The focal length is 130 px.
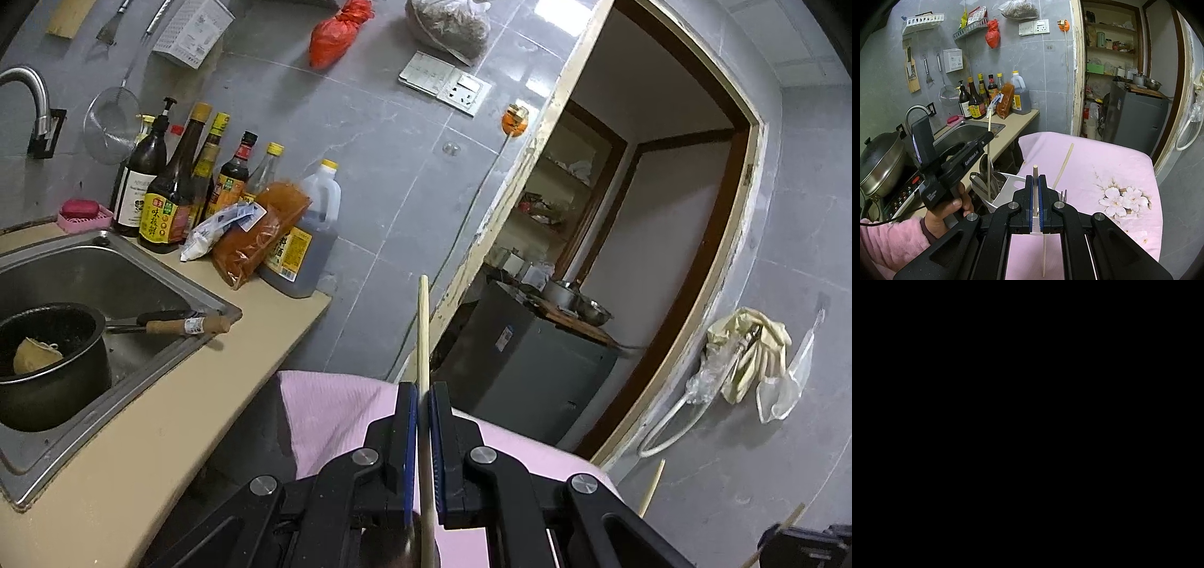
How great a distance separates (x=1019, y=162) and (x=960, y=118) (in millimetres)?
570

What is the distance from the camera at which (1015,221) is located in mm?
65

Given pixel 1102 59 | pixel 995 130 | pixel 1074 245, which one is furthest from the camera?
pixel 1102 59

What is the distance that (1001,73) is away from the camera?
2.433 feet

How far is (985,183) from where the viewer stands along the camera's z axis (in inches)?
9.91

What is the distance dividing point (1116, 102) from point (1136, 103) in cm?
26.2

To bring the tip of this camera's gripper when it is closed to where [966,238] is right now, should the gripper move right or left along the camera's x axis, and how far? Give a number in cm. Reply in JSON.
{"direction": "left", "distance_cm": 3.1}

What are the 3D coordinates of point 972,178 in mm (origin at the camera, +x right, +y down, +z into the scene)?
(-126, 68, 250)

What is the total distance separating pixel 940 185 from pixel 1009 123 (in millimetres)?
583

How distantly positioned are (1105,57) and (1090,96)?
0.664 meters

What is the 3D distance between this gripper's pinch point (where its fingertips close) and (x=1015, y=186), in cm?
13.5

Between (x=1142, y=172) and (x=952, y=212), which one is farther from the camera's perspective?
(x=1142, y=172)

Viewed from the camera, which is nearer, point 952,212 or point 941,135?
point 952,212

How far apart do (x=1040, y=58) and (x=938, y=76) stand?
636 mm

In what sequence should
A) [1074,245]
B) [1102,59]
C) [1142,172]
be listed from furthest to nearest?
1. [1102,59]
2. [1142,172]
3. [1074,245]

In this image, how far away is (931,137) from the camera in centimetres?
13.3

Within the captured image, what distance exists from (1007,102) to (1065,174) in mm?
502

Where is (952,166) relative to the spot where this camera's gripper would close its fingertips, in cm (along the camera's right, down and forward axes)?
(-10.3, -1.0, 1.3)

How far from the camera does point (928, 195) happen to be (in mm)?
110

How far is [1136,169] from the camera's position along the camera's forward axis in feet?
1.196

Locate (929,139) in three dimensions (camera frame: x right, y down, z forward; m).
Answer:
(-0.131, -0.008, 0.131)

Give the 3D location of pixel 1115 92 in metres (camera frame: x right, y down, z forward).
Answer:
(0.812, -0.518, 1.034)

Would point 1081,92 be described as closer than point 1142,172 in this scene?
No

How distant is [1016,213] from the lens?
2.77 inches

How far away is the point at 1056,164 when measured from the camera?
0.425 meters

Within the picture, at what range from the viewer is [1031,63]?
642mm

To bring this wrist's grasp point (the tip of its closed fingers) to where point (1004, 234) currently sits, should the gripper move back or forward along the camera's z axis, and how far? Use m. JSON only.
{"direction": "back", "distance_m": 0.079}
